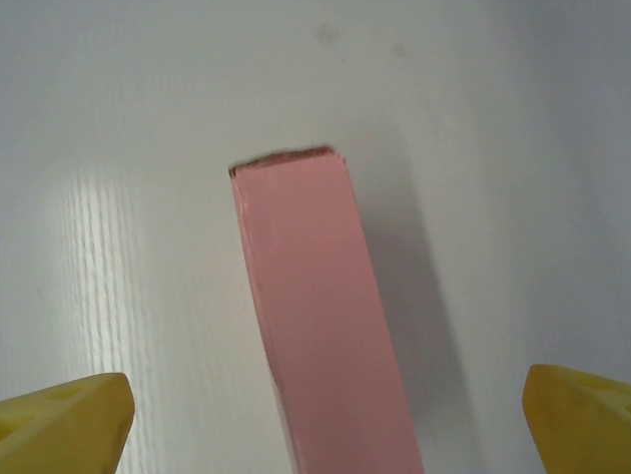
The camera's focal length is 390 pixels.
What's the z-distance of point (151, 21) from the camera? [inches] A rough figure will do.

10 in

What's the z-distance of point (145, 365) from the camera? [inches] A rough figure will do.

9 in

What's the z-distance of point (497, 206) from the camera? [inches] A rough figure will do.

10 in

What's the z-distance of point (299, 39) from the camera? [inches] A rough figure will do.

10 in

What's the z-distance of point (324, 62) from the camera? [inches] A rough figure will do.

10 in

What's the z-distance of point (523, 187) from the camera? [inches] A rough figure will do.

10 in

